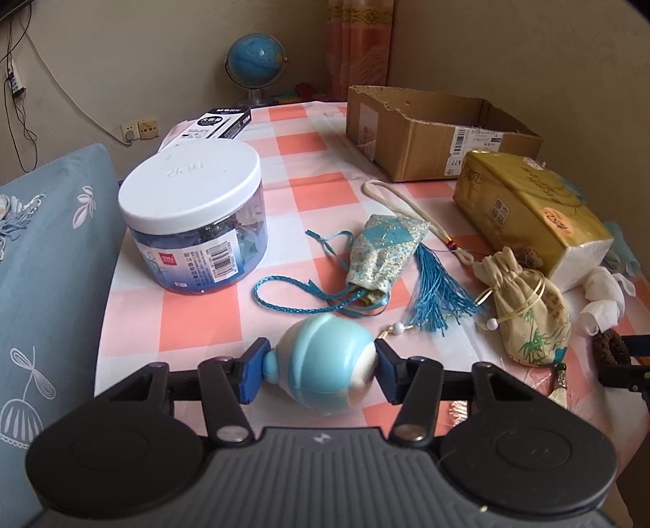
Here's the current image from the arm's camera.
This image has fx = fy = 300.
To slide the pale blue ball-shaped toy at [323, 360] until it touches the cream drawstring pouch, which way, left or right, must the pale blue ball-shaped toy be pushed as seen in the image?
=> right
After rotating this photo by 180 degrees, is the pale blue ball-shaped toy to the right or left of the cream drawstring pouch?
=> right
